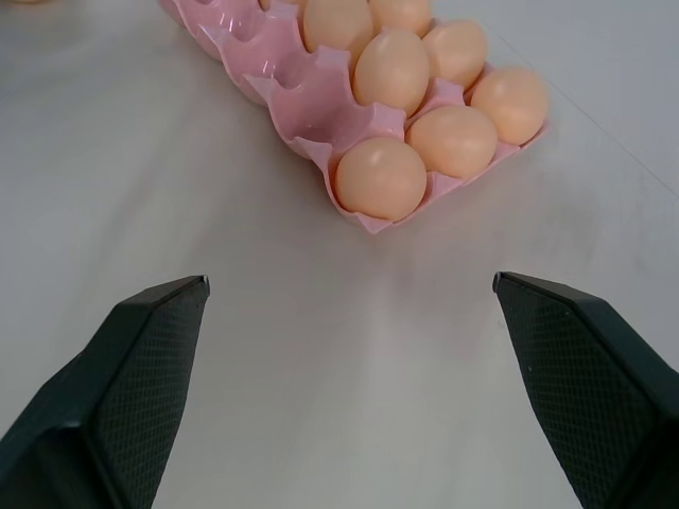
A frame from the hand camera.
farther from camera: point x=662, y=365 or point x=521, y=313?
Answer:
Point x=521, y=313.
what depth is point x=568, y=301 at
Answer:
Around 0.074 metres.
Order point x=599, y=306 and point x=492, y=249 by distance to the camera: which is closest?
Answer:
Point x=599, y=306.
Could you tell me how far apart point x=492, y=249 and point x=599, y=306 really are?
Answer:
Around 0.156 metres.
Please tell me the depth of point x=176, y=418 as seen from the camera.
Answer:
Around 0.080 metres.
